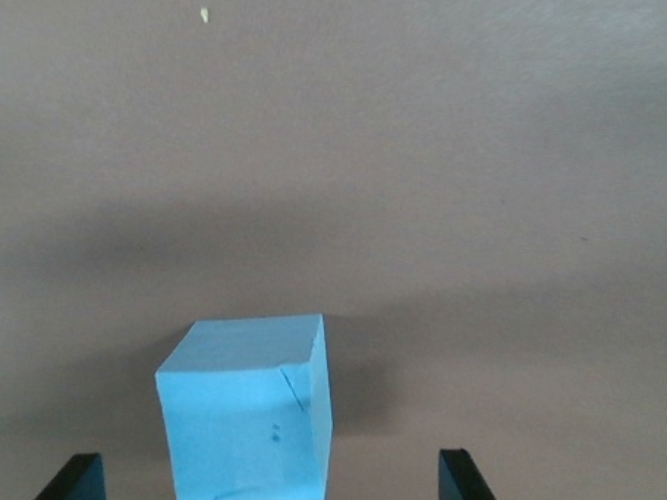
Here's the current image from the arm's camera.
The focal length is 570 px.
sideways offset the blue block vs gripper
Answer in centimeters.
left 1.2
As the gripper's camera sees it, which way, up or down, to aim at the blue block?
up
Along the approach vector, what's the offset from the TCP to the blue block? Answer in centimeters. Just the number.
3.2
